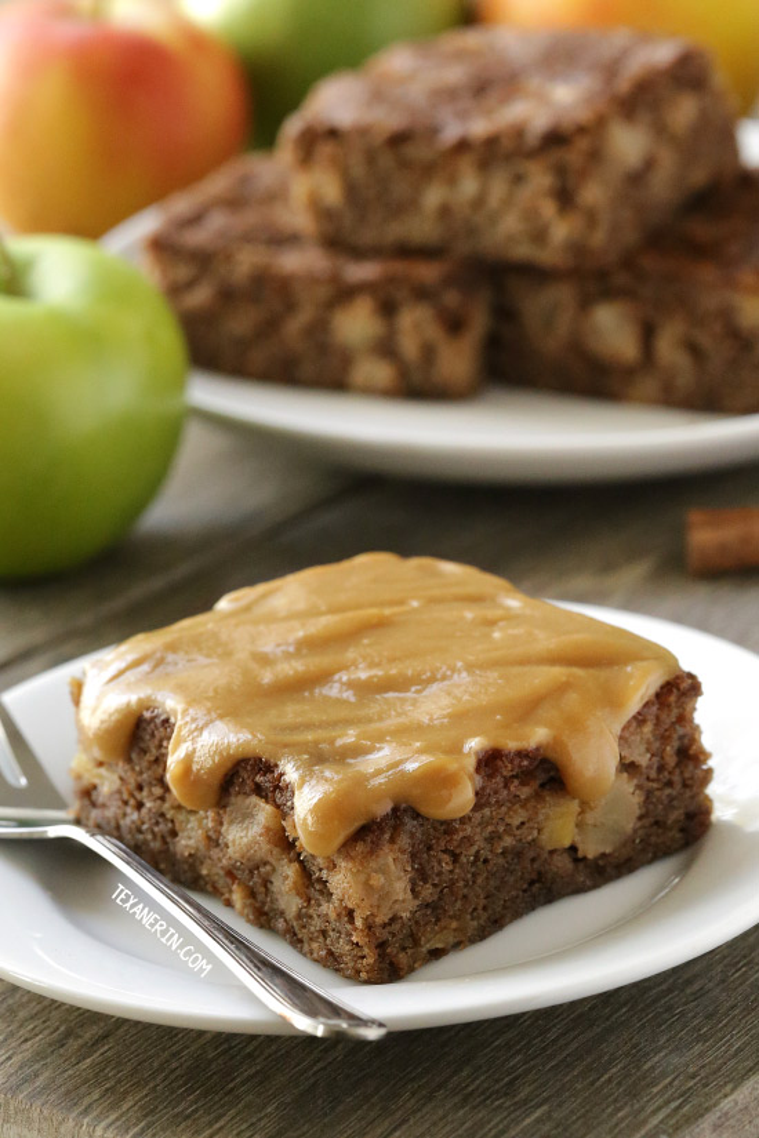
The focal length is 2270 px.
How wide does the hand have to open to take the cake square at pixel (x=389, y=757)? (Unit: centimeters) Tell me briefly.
The cake square at pixel (x=389, y=757): about 6.0 cm.

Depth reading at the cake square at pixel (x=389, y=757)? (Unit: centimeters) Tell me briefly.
Roughly 31.0 cm from the viewpoint.

